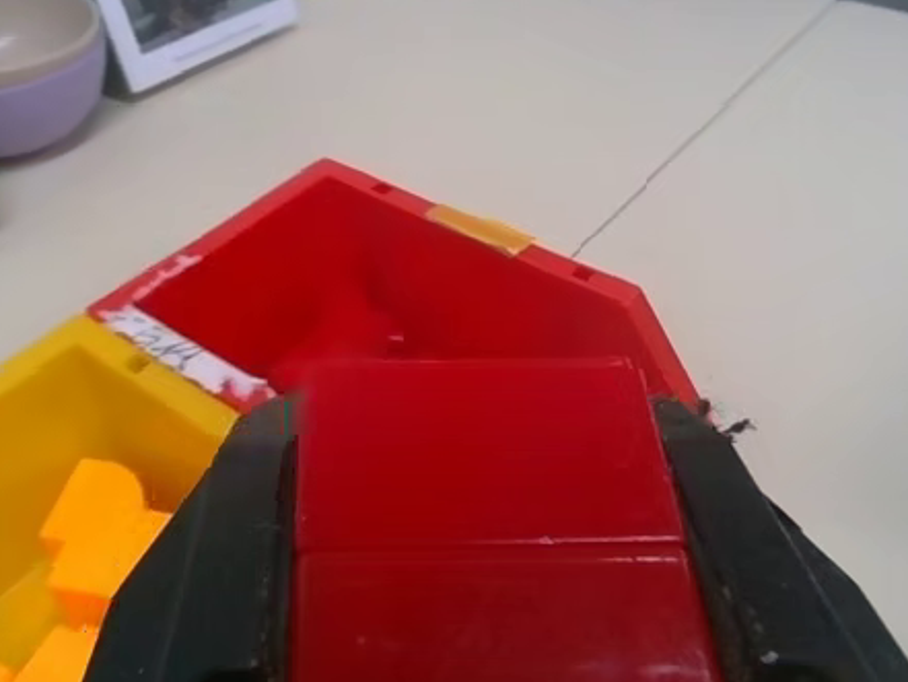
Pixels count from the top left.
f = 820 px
the block at (101, 495) width: 3 cm.
camera-to-block at (101, 495) distance: 26 cm.
